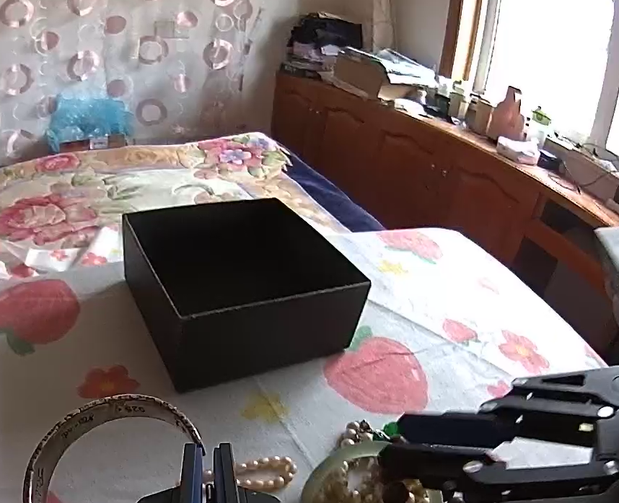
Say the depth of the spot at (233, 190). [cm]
about 125 cm

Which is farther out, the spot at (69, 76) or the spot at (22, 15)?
the spot at (69, 76)

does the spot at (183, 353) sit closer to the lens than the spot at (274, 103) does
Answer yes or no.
yes

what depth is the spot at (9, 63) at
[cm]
about 150 cm

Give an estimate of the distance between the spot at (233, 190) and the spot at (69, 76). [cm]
about 117 cm

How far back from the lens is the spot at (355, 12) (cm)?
about 216 cm

